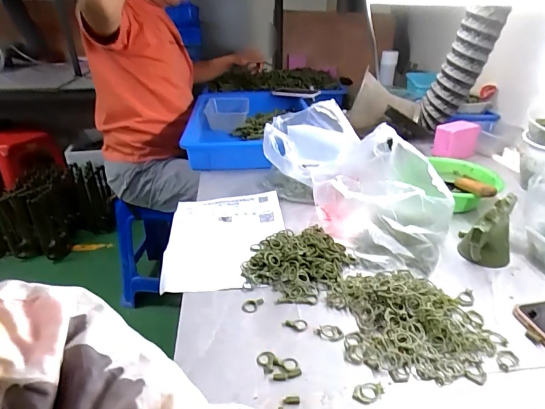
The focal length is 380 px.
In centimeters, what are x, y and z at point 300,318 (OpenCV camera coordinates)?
(3.9, 15.6, 52.0)

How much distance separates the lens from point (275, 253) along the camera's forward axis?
618 millimetres

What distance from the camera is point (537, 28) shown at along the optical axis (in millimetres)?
925

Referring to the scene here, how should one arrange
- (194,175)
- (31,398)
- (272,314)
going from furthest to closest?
1. (194,175)
2. (272,314)
3. (31,398)

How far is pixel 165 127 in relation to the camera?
1.255m

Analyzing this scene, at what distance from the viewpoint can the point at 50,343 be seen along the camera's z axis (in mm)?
250

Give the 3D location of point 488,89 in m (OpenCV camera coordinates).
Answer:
(0.659, -0.351, 1.148)

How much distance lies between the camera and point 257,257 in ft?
2.023

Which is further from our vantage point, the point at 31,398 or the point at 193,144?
the point at 193,144

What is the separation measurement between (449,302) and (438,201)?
14.2 cm

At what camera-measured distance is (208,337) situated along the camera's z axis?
1.632 feet

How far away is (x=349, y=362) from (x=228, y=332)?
0.160 metres

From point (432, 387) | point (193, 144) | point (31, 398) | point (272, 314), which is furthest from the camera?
point (193, 144)

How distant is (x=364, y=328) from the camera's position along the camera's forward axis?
49.6 cm

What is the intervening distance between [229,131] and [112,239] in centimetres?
120.3

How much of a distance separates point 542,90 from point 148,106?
122.6cm

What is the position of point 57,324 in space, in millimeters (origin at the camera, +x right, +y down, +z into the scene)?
(-147, 82, 262)

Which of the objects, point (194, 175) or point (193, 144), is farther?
point (194, 175)

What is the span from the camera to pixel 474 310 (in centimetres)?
53.0

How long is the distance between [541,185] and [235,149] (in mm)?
630

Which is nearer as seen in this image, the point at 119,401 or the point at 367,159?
the point at 119,401

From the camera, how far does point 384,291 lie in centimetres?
52.3

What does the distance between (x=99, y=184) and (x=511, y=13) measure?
2.104 metres
